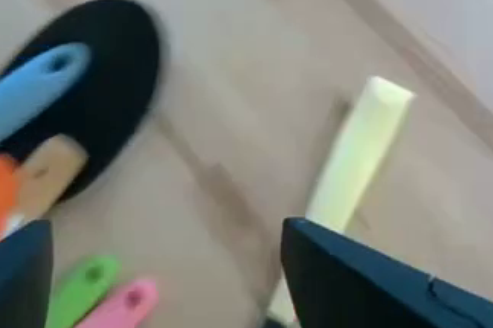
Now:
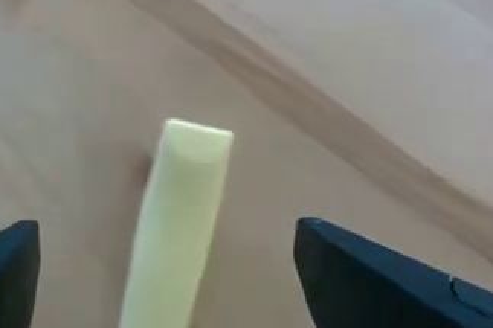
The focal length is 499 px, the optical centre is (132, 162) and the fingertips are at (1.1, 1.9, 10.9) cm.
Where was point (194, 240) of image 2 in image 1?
[372, 150]
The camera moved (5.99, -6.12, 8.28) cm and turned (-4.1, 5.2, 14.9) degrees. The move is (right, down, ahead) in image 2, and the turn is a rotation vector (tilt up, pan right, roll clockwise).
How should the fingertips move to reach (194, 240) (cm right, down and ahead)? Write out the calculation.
In image 1: (372, 150)
Lens distortion: small
With the camera's turn undone = (372, 150) rotated by (4.1, -5.2, -14.9) degrees = (305, 62)
Disparity in y = 62 - 240 = -178 px
Pixels from centre = 62 - 162 = -100 px
Depth = (focal length * move down - pixels from centre * move ahead) / disparity = (499 * (-6.12) - (-100) * 8.28) / (-178) = (-3053.88 - (-828)) / (-178) = -2225.88 / (-178) = 12.5 cm
Right of the camera = (x - centre x) * depth / focal length = (194 - 132) * 12.5 / 499 = 1.6 cm
Down from the camera = (y - centre y) * depth / focal length = (240 - 162) * 12.5 / 499 = 2.0 cm
From the fingertips = (right, down, depth) - fingertips = (1.6, 2.0, 12.5) - (1.1, 1.9, 10.9) = (0.5, 0.1, 1.6) cm
Between the fingers? maybe
